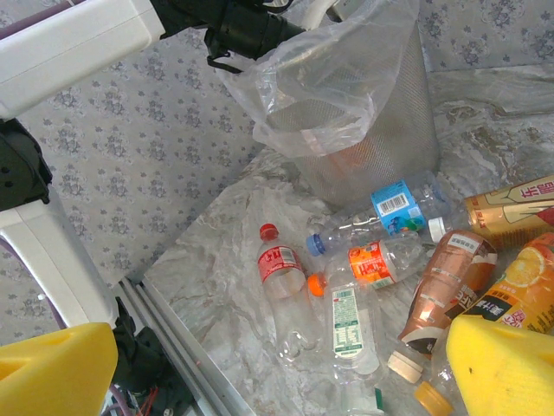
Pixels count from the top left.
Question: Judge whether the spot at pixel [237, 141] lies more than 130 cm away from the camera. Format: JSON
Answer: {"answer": false}

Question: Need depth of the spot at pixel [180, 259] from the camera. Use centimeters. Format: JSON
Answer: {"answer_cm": 71.7}

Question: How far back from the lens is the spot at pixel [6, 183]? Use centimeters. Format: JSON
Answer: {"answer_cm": 31.2}

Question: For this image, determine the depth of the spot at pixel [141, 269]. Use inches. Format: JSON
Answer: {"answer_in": 31.9}

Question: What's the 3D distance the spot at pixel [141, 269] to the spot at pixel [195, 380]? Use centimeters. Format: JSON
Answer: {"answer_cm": 39.1}

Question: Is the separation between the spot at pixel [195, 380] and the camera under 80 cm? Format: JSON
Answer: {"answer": true}

